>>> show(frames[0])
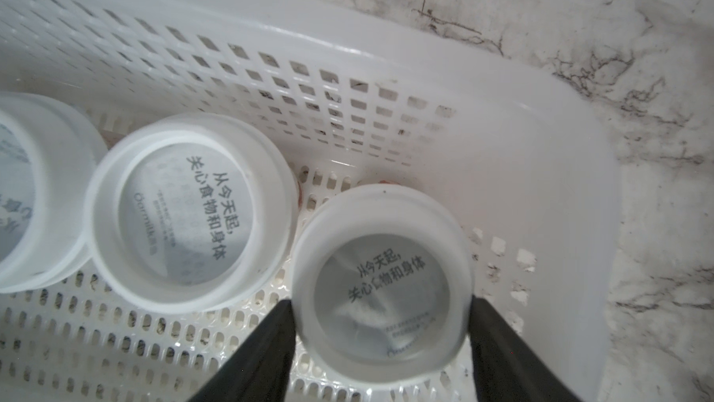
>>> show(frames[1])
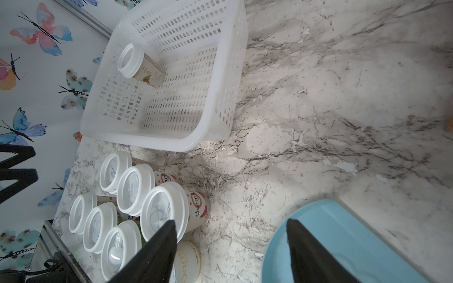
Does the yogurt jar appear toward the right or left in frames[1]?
left

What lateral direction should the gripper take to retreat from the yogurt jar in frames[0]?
right

